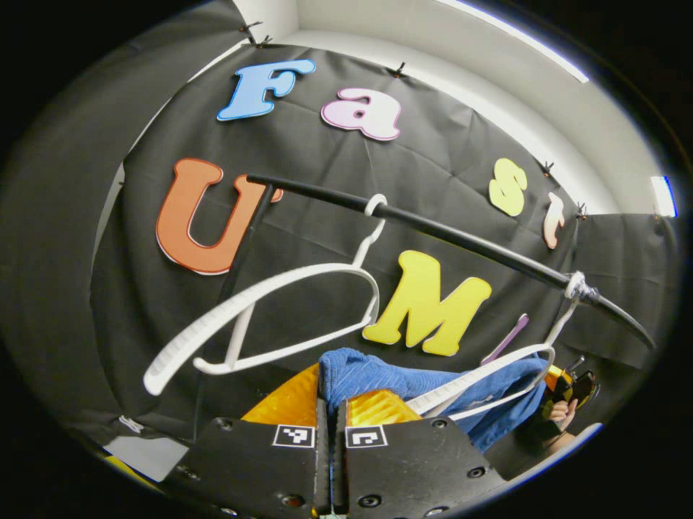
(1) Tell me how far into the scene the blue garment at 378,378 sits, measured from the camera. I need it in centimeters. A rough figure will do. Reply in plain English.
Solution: Roughly 11 cm.
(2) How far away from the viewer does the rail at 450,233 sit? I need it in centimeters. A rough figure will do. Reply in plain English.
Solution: Close to 19 cm.
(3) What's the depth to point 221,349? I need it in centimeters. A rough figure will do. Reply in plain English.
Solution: Around 45 cm.
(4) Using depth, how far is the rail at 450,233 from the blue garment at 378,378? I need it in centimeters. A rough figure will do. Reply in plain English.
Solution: They're about 15 cm apart.
